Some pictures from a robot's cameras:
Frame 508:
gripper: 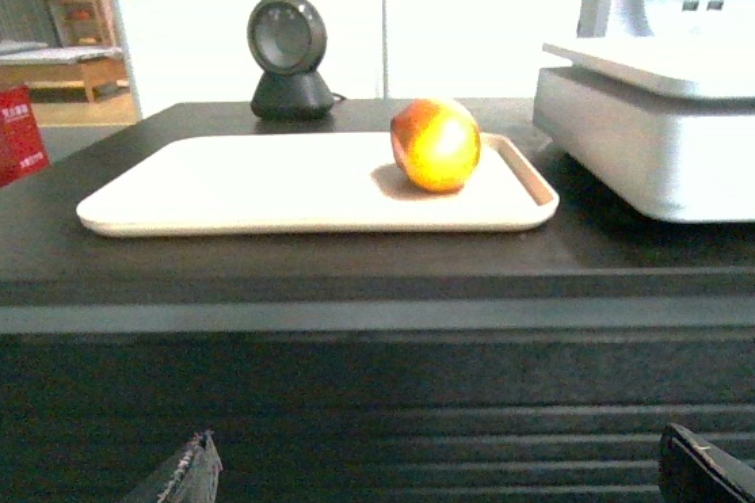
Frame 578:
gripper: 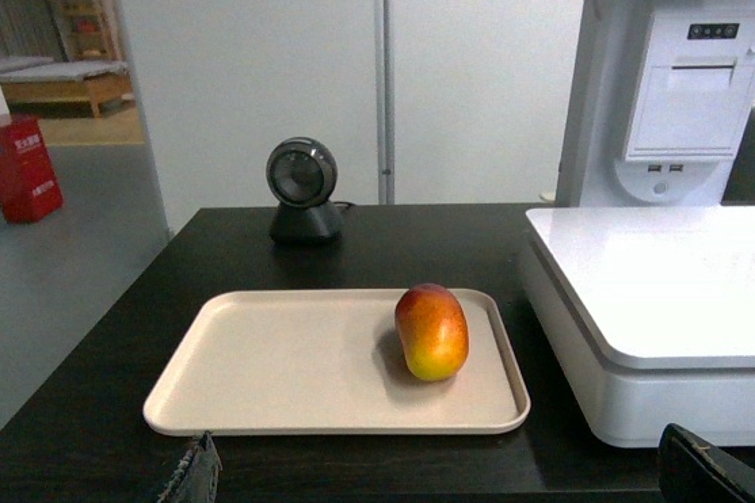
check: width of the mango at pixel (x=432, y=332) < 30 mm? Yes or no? No
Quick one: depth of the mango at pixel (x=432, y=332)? 443 mm
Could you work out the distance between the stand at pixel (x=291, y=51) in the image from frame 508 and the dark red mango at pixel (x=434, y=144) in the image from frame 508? 371 mm
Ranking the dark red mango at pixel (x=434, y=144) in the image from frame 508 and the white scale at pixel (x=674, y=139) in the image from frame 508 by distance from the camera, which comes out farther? The dark red mango
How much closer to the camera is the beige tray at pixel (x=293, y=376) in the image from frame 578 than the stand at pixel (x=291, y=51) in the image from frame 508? 162 mm
